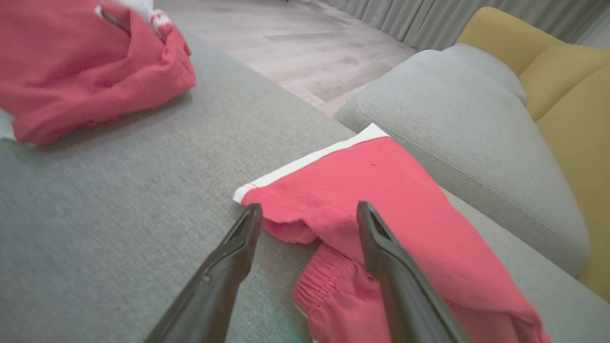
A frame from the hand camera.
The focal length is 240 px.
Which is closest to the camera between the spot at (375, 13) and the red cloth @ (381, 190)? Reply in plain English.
The red cloth @ (381, 190) is closest.
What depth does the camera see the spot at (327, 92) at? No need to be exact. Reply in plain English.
The spot at (327, 92) sits about 126 centimeters away.
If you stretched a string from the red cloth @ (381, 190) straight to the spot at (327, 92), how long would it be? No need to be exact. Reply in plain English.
Close to 121 centimeters.
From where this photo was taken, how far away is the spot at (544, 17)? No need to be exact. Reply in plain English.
Close to 216 centimeters.
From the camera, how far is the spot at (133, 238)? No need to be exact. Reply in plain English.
13 centimeters, roughly.
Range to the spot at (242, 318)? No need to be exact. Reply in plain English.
12 centimeters from the camera.
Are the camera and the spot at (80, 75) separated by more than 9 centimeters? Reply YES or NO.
YES
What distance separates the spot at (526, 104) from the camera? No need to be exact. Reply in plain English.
126 centimeters from the camera.
